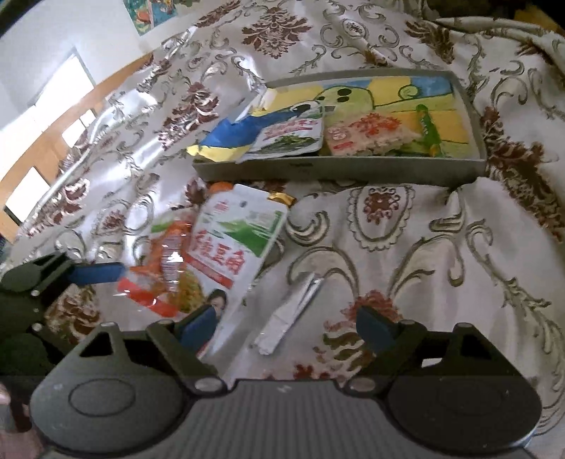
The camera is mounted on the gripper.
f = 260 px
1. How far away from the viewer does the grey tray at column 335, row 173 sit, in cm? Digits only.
24.9
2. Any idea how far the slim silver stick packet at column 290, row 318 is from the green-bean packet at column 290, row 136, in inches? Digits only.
8.4
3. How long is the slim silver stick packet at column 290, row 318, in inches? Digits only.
2.9
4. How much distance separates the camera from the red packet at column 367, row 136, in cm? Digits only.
25.1
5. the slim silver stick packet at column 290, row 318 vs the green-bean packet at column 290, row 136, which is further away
green-bean packet
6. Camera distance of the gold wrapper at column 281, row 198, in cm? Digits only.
26.0
